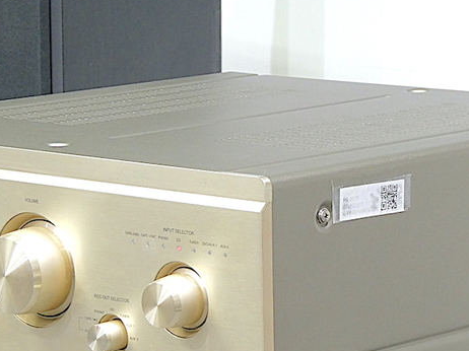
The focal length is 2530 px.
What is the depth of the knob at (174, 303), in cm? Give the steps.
Endpoints: (141, 299), (207, 299)
Actual size ≈ 3.8 cm
Size in pixels = 207 - 141 = 66 px
Distance = focal length · actual size / size in pixels = 2530 · 3.8 / 66 = 145.7 cm
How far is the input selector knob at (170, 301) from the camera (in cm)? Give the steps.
Endpoints: (182, 266), (182, 336)
Actual size ≈ 4.1 cm
Size in pixels = 336 - 266 = 70 px
Distance = focal length · actual size / size in pixels = 2530 · 4.1 / 70 = 148.2 cm
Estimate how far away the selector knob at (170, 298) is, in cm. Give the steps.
Endpoints: (141, 299), (207, 299)
Actual size ≈ 3.9 cm
Size in pixels = 207 - 141 = 66 px
Distance = focal length · actual size / size in pixels = 2530 · 3.9 / 66 = 149.5 cm
